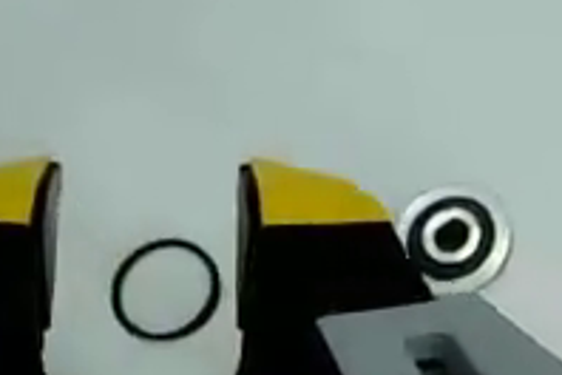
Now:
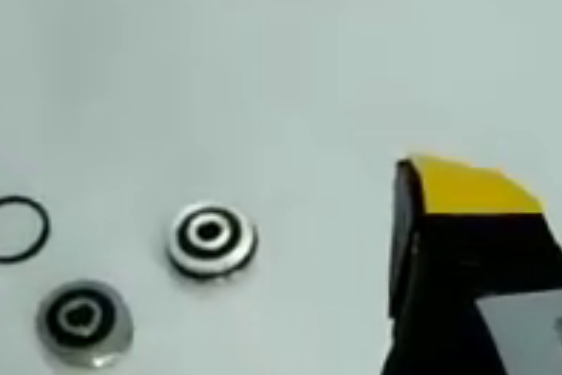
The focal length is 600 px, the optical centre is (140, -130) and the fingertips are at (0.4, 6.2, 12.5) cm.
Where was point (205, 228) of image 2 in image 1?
[446, 232]
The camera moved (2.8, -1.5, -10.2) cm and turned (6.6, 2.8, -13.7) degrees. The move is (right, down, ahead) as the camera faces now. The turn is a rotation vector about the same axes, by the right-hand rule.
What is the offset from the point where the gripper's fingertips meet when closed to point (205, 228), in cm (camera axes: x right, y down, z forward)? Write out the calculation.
Match in image 1: (446, 232)
Lens distortion: too large to triangulate
Estimated depth: about 24.2 cm
Right of the camera: about 3.0 cm
Down from the camera: about 16.6 cm
Offset = (right, down, depth) - fingertips = (3.0, 16.6, 24.2) - (0.4, 6.2, 12.5) = (2.6, 10.4, 11.7) cm
Between the fingers? no
